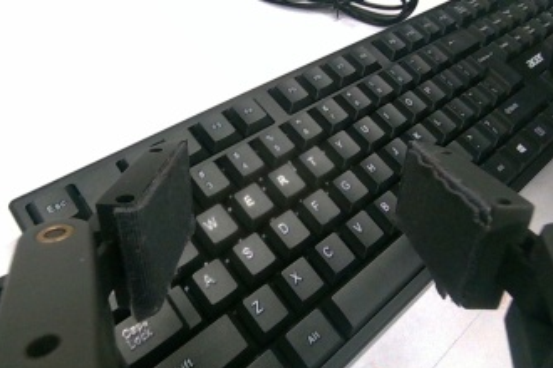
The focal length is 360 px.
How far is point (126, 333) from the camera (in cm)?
12.3
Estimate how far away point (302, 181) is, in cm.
16.6
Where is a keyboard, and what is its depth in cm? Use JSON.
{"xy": [302, 273], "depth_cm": 14.5}
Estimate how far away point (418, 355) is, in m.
0.154
